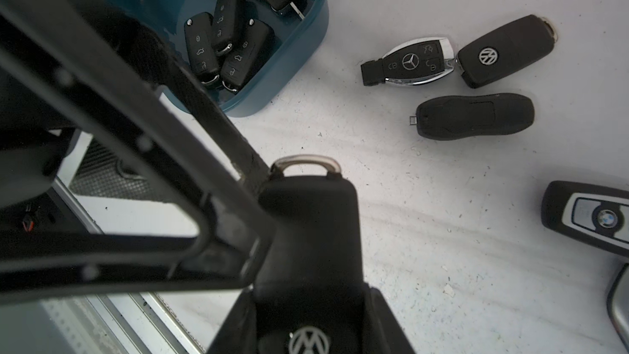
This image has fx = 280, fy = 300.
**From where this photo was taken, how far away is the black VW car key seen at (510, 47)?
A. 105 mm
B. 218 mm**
B. 218 mm

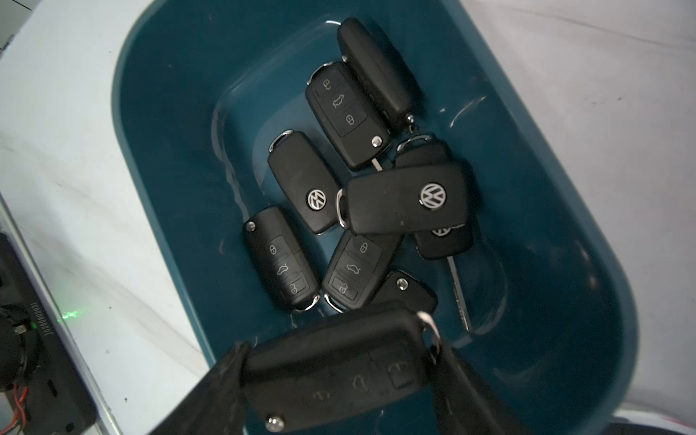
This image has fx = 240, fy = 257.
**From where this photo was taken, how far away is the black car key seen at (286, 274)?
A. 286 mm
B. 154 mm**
B. 154 mm

